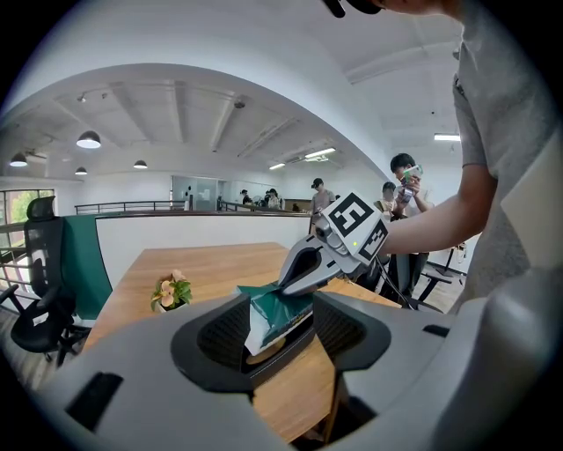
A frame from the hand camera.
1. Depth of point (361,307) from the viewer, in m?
Roughly 0.064 m
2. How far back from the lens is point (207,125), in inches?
Roughly 133.6 in
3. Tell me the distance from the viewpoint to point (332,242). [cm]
Roughly 19.1 cm
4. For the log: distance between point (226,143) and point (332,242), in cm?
Roughly 588.2 cm
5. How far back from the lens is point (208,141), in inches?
Roughly 173.6 in
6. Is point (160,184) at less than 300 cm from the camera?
No
